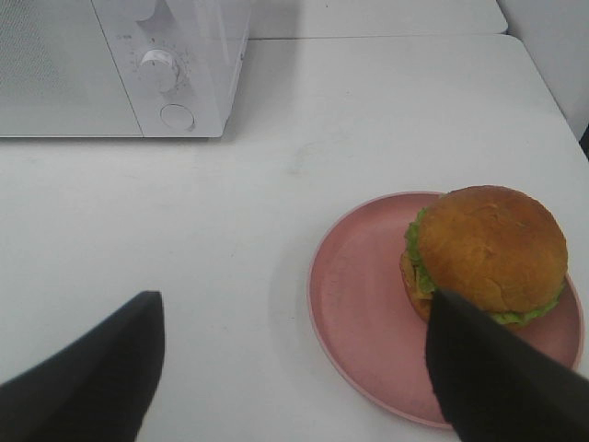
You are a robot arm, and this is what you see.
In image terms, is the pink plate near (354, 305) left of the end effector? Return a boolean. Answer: false
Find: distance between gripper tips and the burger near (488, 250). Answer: ~8.9 in
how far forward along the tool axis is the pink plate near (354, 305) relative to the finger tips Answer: ~9.0 in
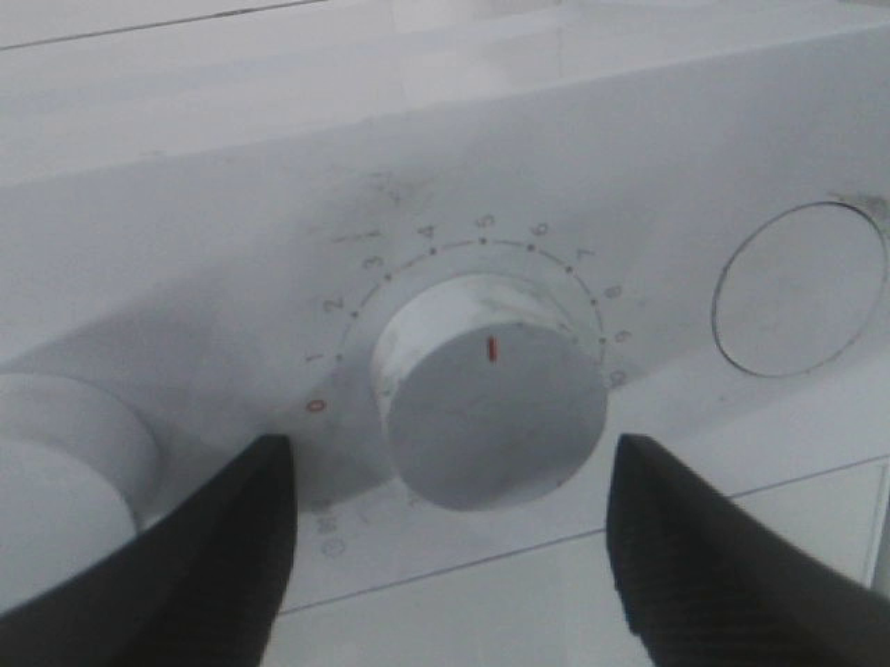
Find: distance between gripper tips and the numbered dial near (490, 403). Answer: ~0.9 in
